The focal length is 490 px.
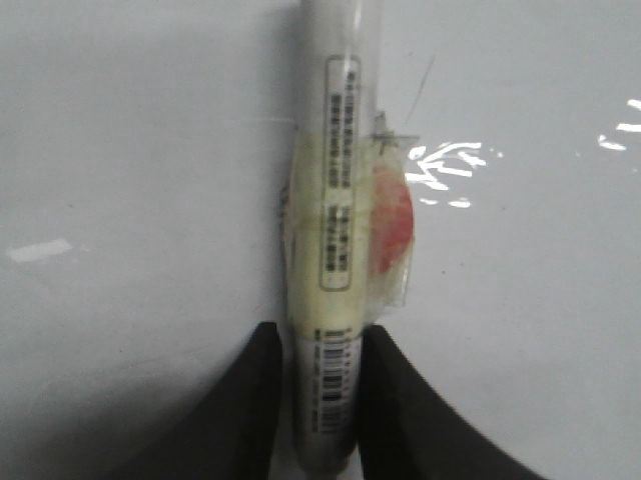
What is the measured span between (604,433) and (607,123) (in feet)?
0.279

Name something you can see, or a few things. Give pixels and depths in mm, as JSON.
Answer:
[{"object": "board", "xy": [131, 149], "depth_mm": 114}]

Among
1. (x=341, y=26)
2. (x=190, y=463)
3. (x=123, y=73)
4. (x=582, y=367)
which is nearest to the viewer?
(x=190, y=463)

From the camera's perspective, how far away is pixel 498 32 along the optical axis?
119 millimetres

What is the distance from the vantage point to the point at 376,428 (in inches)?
3.95

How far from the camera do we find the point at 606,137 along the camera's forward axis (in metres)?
0.126

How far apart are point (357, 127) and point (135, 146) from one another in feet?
0.178

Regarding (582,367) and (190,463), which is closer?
(190,463)

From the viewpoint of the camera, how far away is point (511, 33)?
0.119 metres

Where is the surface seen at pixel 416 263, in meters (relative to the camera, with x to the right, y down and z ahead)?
(0.024, 0.011, 0.125)

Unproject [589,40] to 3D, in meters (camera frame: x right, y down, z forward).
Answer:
(0.065, -0.044, 0.122)

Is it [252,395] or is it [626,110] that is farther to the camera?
[626,110]

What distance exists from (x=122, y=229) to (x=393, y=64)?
0.245 feet

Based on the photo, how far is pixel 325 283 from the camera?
0.310 ft

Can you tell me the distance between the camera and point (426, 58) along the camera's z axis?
118mm

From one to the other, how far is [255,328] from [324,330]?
30 mm

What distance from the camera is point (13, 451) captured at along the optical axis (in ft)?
0.397

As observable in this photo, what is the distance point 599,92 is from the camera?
0.124 metres
